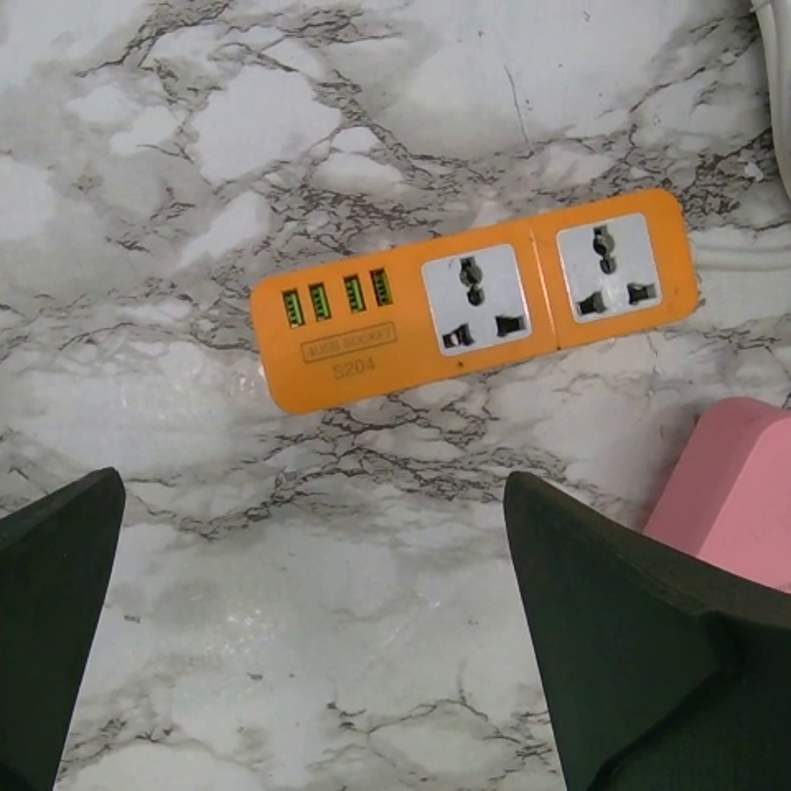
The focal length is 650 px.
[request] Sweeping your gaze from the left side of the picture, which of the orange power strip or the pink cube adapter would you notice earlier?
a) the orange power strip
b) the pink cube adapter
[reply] a
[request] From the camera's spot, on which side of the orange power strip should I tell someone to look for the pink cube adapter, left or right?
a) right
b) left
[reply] a
